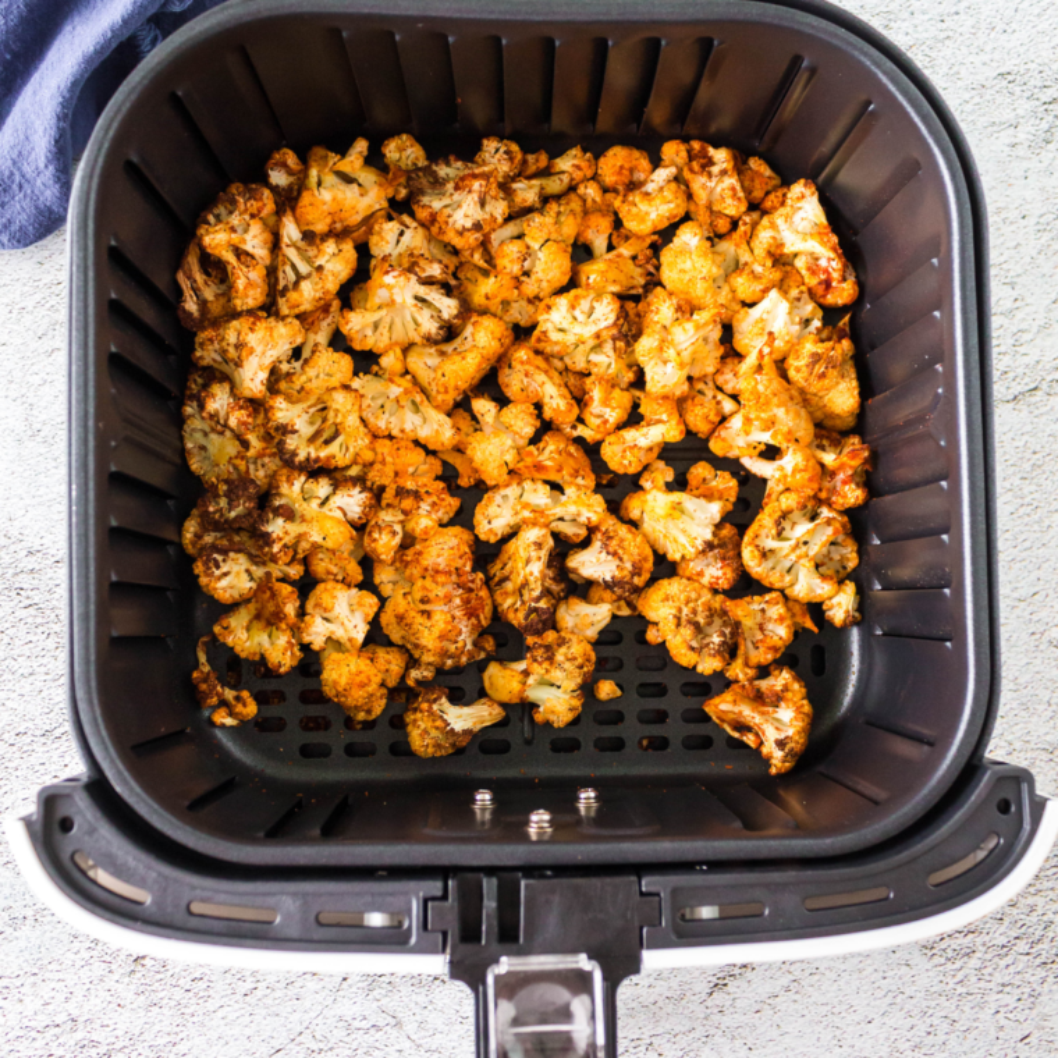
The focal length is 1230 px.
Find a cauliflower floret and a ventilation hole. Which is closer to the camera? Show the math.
Cauliflower floret: at (536, 510), depth: about 36.6 cm
Ventilation hole: at (362, 919), depth: about 29.9 cm
Depths: 29.9 < 36.6
Closer to the camera: ventilation hole
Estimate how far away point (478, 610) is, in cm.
35.9
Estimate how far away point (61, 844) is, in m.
0.297
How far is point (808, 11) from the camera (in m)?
0.335
